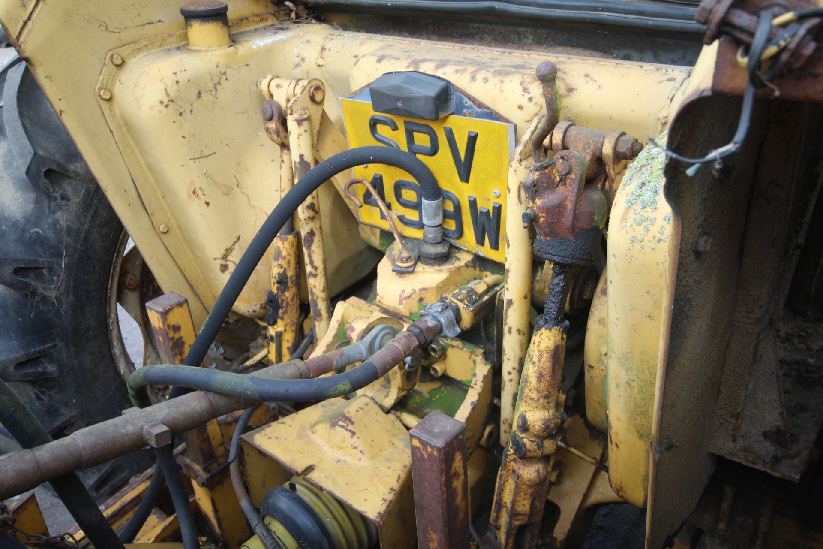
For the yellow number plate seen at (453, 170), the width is twenty-eight centimetres.
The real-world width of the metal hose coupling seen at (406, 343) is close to three centimetres.
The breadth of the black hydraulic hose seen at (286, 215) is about three centimetres.
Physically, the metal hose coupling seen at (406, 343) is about eleven centimetres in length.
